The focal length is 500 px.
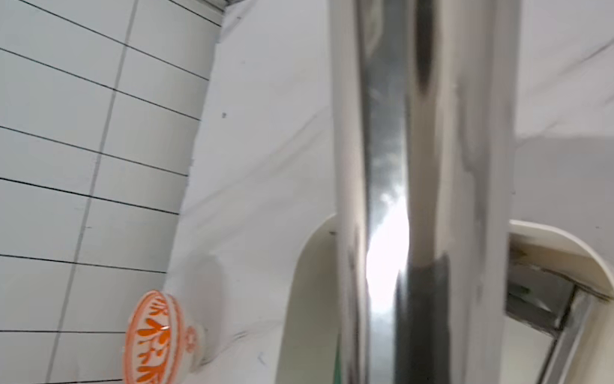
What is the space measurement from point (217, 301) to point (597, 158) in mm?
457

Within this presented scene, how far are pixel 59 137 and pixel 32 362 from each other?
0.845 ft

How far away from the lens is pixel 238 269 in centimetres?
61.0

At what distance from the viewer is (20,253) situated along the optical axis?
69.1cm

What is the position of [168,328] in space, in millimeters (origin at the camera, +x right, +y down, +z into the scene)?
(-144, 140, 602)

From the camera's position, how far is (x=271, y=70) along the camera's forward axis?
65.8cm

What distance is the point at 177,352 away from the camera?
57.5cm

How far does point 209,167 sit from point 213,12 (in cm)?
23.8

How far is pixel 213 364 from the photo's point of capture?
23.67 inches

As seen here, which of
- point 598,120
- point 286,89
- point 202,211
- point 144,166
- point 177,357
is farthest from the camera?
point 144,166

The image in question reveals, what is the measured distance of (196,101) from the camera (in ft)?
2.619

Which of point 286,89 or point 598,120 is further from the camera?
point 286,89

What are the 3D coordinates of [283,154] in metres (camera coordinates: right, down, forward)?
(-0.022, -0.041, 0.597)

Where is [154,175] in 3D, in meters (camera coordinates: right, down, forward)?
(-0.202, -0.022, 0.770)

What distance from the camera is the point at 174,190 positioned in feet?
2.582

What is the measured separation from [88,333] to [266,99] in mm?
369

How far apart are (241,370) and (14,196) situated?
34.1 cm

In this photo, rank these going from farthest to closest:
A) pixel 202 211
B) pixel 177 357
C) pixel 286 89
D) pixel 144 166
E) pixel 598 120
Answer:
1. pixel 144 166
2. pixel 202 211
3. pixel 286 89
4. pixel 177 357
5. pixel 598 120

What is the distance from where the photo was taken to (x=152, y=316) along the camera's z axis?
0.626 metres

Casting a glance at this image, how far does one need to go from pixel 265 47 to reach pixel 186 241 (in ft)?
0.850

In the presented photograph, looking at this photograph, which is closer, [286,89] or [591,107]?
[591,107]

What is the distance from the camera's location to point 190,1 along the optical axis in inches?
31.02
